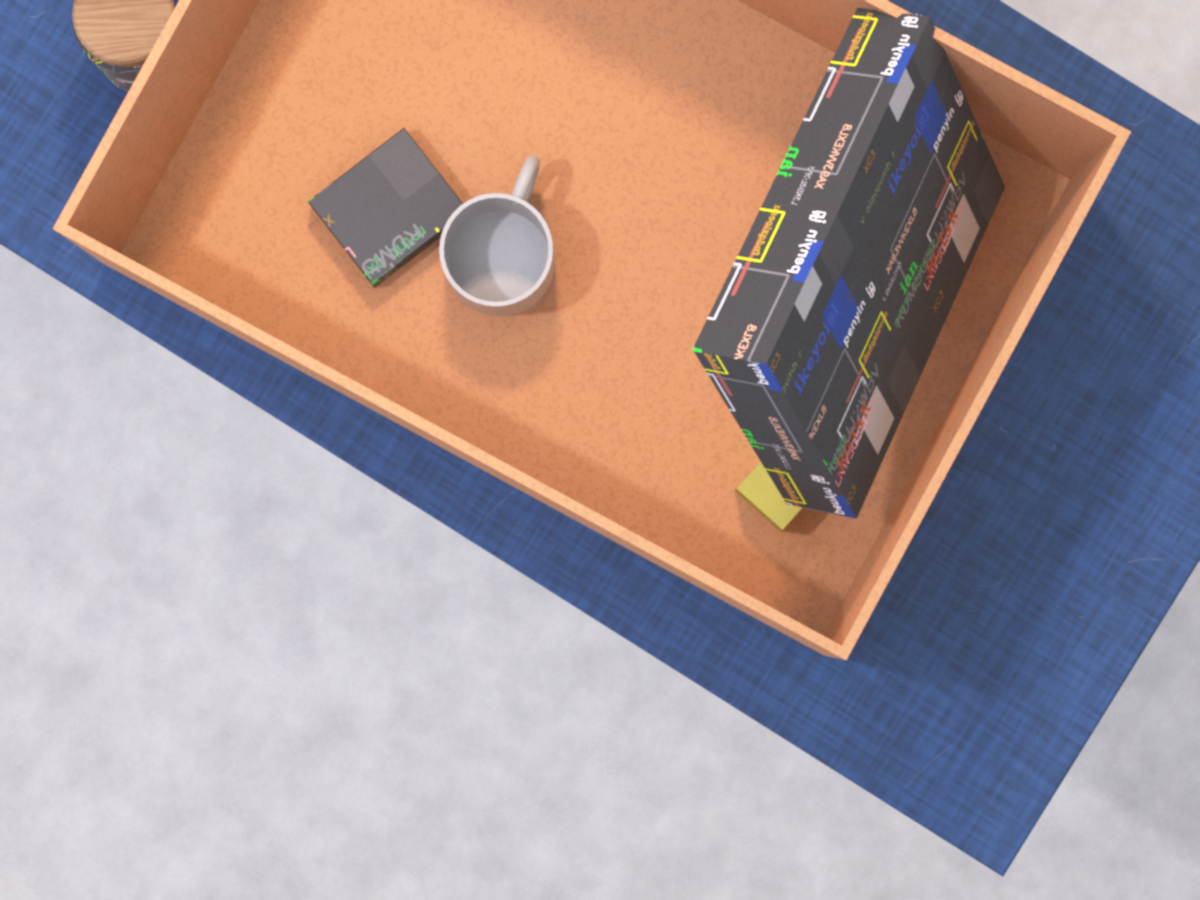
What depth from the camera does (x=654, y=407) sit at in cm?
234.7

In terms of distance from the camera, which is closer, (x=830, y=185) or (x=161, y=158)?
(x=830, y=185)

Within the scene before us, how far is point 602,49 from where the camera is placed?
7.743 ft

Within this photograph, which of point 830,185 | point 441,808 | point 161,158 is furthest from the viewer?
point 441,808

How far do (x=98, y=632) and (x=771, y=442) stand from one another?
1.248 meters

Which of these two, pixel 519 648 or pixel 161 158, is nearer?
pixel 161 158

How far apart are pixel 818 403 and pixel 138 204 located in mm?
550

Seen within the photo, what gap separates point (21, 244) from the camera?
7.733 feet

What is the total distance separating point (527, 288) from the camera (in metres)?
2.347

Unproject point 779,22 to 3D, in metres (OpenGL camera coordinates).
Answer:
(0.132, 0.314, -2.359)

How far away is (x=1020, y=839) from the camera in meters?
2.334

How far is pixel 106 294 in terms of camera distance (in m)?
2.355

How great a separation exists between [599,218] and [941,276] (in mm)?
278

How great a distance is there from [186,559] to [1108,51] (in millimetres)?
1053

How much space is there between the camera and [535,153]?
235.6cm

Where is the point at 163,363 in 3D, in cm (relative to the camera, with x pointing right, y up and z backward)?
(-43.6, 8.6, -320.6)

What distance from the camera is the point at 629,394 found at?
2.347 meters
